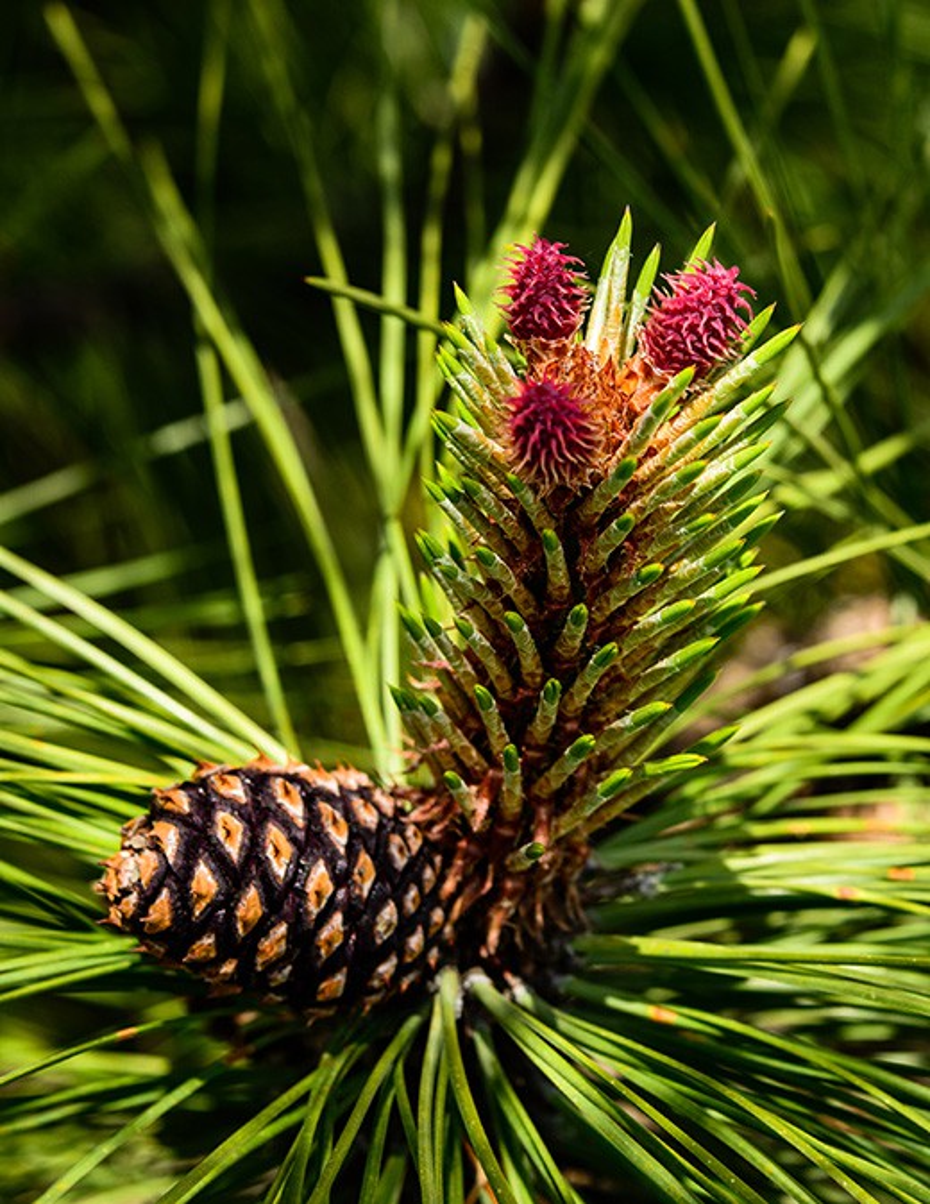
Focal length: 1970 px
What length does the magenta pine cone at column 696, row 321 have? Answer: 1.8 cm
how long is the pine cone at column 281, row 884 Answer: 4.9 cm
Could you tell me the width of the magenta pine cone at column 696, row 321? Answer: 1.2 cm
open gripper how much for the pine cone at column 281, row 884? Answer: 3.3 cm
